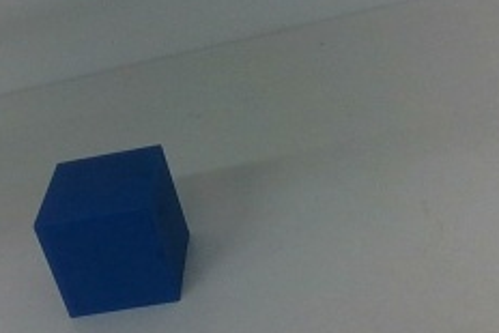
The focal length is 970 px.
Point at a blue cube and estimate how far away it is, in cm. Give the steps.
Position in the image: (112, 230)
Opposite edges: (97, 158), (126, 307)
Size in pixels = sqrt((126 - 97)^2 + (307 - 158)^2) = 152 px
Real size ≈ 6.7 cm
Depth = focal length * real size / size in pixels = 970 * 6.7 / 152 = 42.8 cm
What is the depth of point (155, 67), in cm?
64.2
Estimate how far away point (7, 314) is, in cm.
44.2
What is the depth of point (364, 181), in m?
0.470
